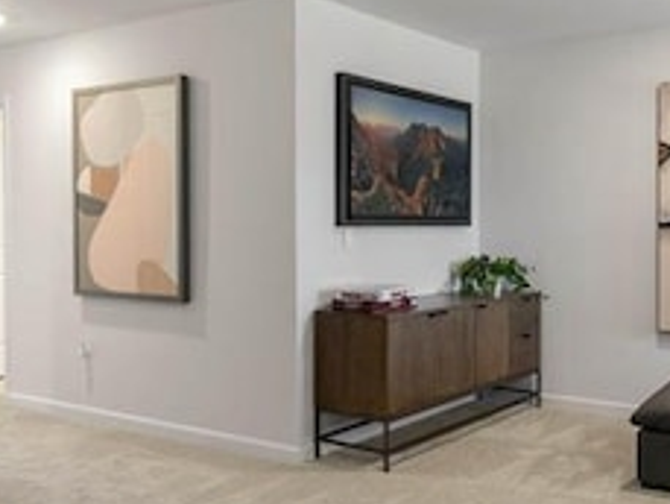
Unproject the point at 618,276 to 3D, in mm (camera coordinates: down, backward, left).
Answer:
(149, -5391, -1735)

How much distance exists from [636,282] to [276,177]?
2.35 m

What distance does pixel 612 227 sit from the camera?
5.40 meters

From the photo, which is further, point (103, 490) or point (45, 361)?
point (45, 361)

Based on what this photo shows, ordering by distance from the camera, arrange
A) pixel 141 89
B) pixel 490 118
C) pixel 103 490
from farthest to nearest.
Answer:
pixel 490 118
pixel 141 89
pixel 103 490

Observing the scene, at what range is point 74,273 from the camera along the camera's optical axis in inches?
211

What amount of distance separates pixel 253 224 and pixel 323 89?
31.0 inches

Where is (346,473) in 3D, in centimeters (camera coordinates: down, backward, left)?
(106, -429, -6)

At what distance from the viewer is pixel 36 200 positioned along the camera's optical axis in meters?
5.62

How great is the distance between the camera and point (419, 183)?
527cm

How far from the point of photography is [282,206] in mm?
4447

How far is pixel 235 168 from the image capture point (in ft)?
15.2

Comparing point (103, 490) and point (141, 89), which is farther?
point (141, 89)

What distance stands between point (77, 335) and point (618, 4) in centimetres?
363

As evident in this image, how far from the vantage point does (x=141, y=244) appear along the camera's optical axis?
16.2 feet

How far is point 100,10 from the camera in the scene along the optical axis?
15.8ft

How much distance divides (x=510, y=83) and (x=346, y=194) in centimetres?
174

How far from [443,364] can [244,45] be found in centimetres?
196

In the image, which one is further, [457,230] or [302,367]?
[457,230]

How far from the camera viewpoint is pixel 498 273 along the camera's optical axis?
5.47 metres

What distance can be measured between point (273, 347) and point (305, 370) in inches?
7.9

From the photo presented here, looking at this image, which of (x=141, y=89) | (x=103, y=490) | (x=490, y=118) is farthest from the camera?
(x=490, y=118)

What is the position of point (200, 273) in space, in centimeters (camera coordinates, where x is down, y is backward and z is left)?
(11, -479, 72)
